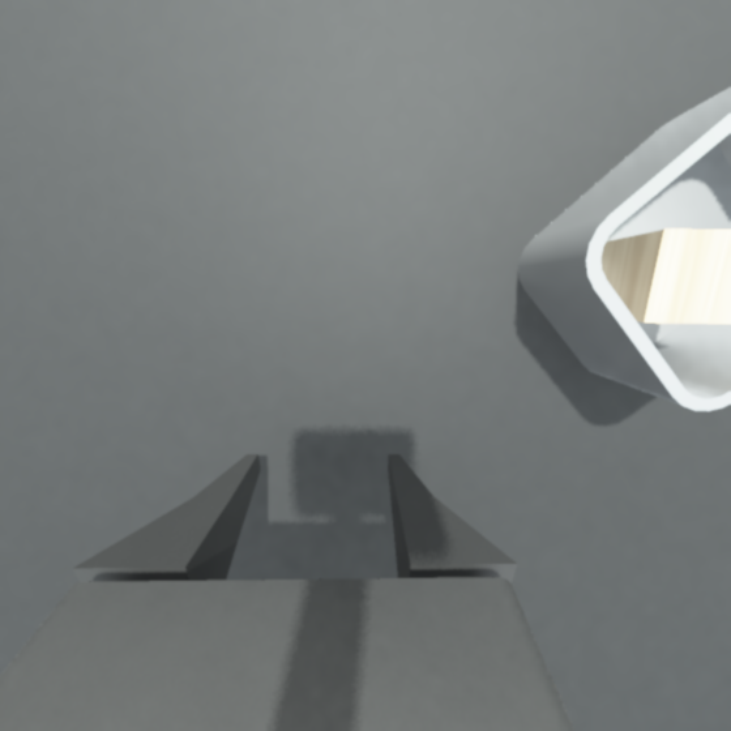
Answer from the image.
[request] Camera distance of the tray at 581,283? No need to be exact. Write numbers in words.
[reply] One hundred six millimetres
[request] Camera distance of the cube at 672,276? No need to be exact. Write numbers in words.
[reply] One hundred eleven millimetres
[request] Camera distance of the point at 163,24? No need to be exact. Write numbers in words.
[reply] One hundred twenty-five millimetres
[request] Camera distance of the point at 8,51? No need to be exact. Write numbers in words.
[reply] One hundred twenty-eight millimetres
[request] Camera distance of the point at 561,394? No need to be exact. Write numbers in words.
[reply] One hundred fifty-nine millimetres
[request] Camera distance of the point at 551,453? No need to be exact. Write numbers in words.
[reply] One hundred sixty-six millimetres
[request] Compute the depth of the point at 572,12 in camera coordinates. No need to be exact. Write numbers in words.
[reply] One hundred twenty-three millimetres
[request] Report the point-to-point distance between the tray at 581,283 and the cube at 672,276. No need to be exact. Write numbers in words.
[reply] Thirty-seven millimetres
